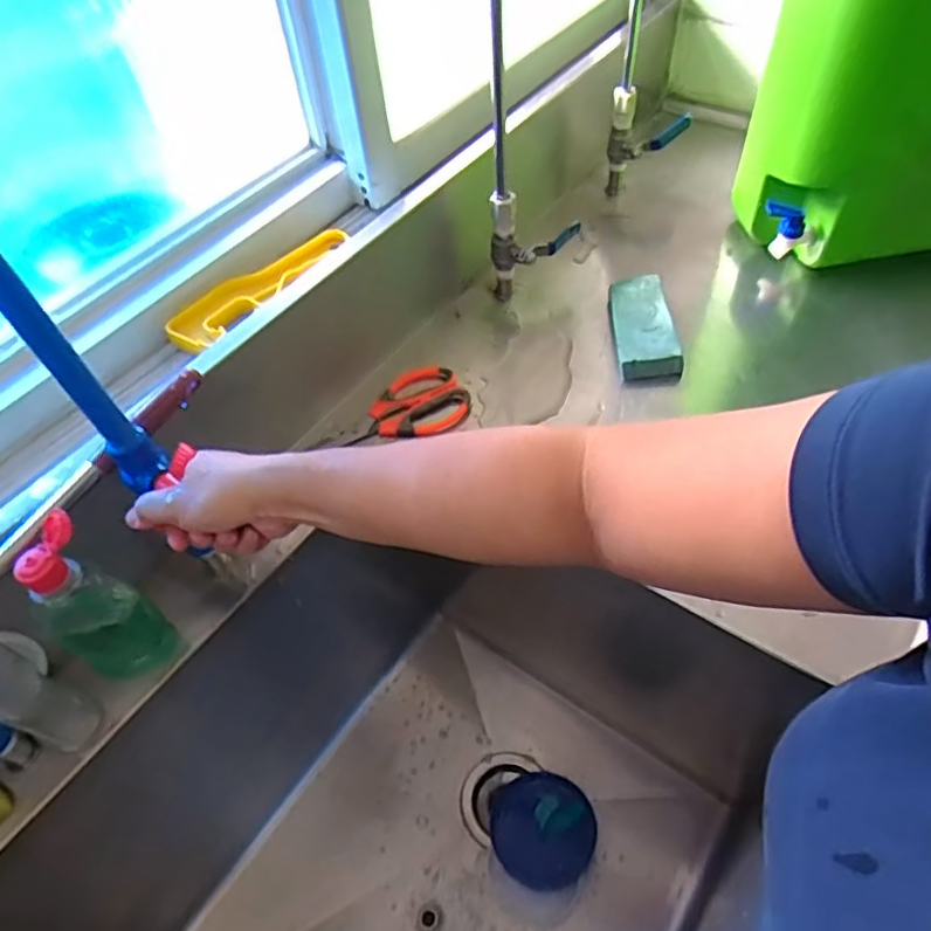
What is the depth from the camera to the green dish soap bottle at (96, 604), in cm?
51.9
